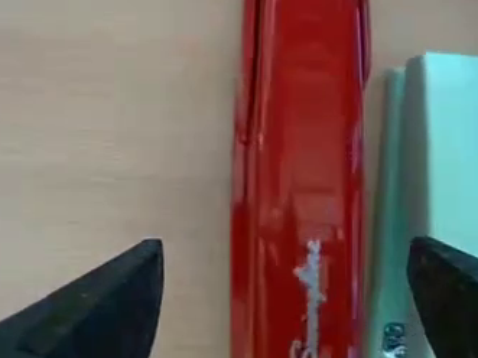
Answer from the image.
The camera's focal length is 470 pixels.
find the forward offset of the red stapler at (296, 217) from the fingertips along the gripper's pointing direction Moving straight along its axis, the tool tip reaches the level of the red stapler at (296, 217) after 0.027 m.
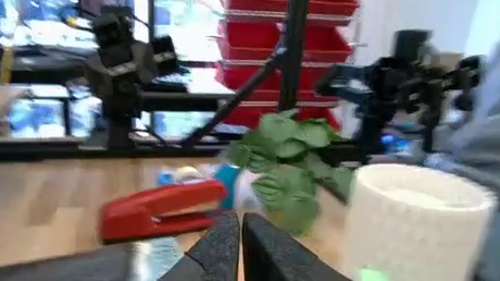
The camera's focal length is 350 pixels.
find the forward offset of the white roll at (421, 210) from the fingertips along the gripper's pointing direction Moving straight along its axis, the tool tip reaches the level of the white roll at (421, 210) after 0.169 m.
